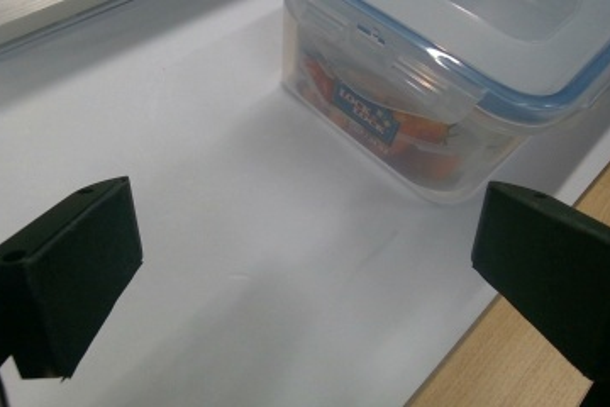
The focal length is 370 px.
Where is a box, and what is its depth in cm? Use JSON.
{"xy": [431, 109], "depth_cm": 12.7}
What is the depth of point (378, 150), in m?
0.17
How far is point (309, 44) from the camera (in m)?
0.17
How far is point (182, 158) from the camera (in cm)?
17.4
